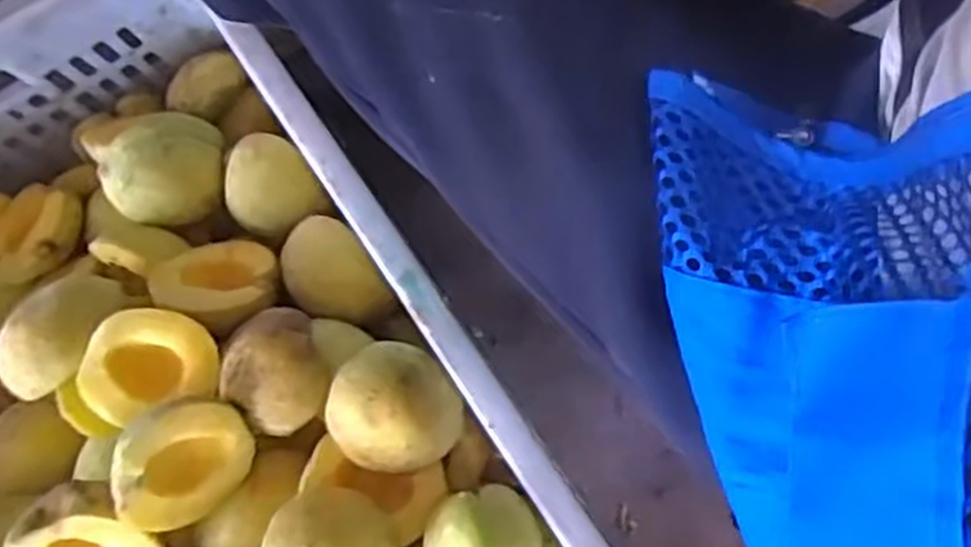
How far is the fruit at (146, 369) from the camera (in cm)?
44.3
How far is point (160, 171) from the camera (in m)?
0.504
